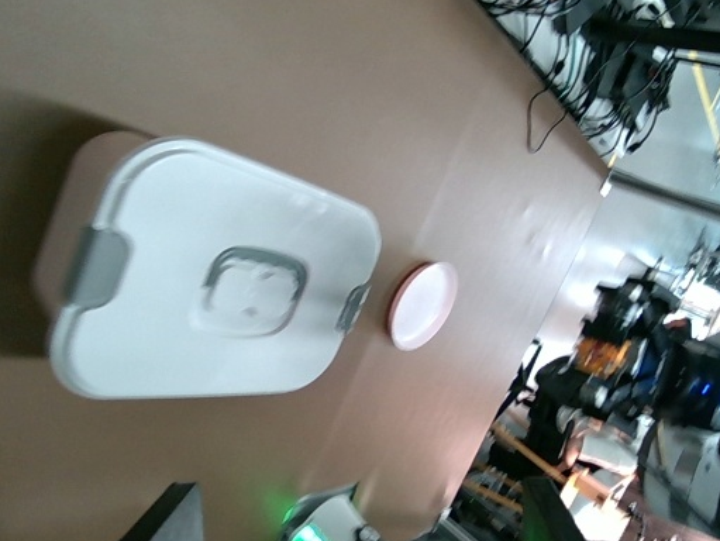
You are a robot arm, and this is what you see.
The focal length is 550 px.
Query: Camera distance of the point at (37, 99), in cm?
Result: around 50.3 cm
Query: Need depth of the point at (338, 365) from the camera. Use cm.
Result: around 96.5 cm
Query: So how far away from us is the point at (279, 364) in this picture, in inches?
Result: around 24.4 in
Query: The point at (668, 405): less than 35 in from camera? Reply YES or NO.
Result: YES
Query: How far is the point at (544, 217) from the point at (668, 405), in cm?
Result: around 95.1 cm
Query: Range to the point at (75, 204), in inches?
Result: around 18.8 in
